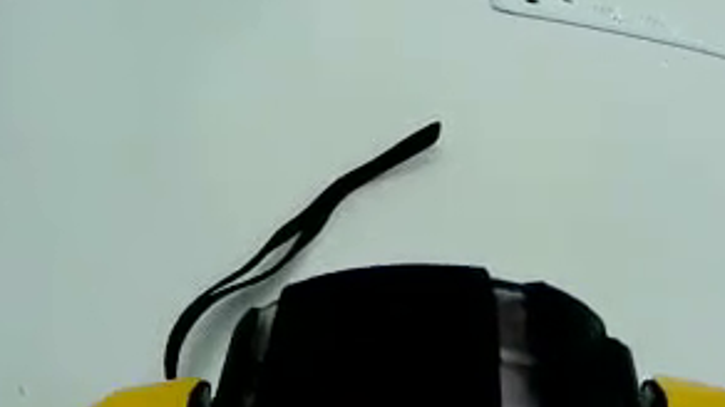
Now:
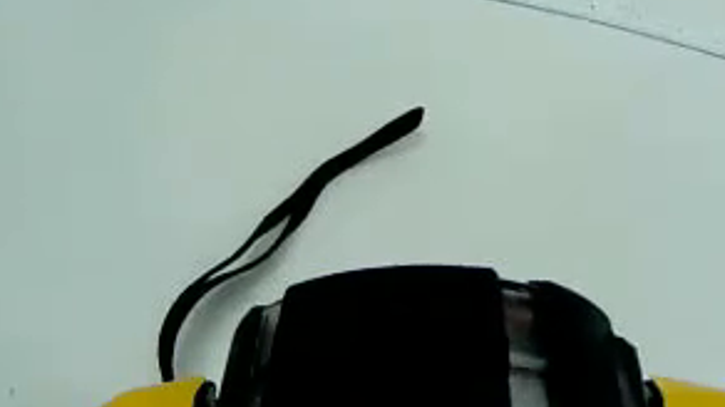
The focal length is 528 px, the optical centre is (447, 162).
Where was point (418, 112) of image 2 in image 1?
[435, 127]
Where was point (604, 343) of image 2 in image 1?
[597, 343]
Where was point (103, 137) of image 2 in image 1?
[124, 155]
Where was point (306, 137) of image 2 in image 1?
[322, 153]
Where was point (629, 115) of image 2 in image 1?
[652, 125]
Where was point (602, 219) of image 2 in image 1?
[621, 230]
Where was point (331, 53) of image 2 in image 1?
[350, 71]
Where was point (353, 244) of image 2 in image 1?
[362, 254]
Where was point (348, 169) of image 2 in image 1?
[364, 185]
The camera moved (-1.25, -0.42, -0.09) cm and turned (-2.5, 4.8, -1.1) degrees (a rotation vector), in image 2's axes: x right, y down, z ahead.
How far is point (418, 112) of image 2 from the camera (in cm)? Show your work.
In image 1: (435, 127)
Lens distortion: small
Without the rotation = (435, 127) rotated by (2.5, -4.8, 1.1) degrees = (391, 103)
Parallax in x = 391 − 418 = -27 px
Pixels from centre = 391 − 447 = -56 px
Depth = (focal length × move right − pixels from centre × move ahead) / parallax = (528 × (-1.25) − (-56) × (-0.09)) / (-27) = (-660 − 5.04) / (-27) = -665.04 / (-27) = 24.6 cm
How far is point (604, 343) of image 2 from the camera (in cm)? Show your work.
In image 1: (597, 343)
Lens distortion: too large to triangulate
Estimated depth ≈ 9.2 cm
